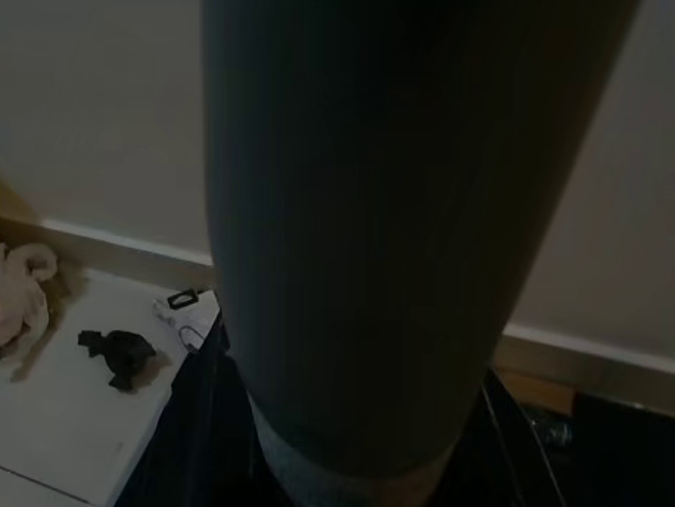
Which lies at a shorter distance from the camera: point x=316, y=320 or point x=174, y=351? point x=316, y=320
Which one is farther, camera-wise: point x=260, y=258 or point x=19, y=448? point x=19, y=448
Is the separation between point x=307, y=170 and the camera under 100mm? yes
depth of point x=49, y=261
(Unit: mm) 979
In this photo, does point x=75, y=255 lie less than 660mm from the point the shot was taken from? no
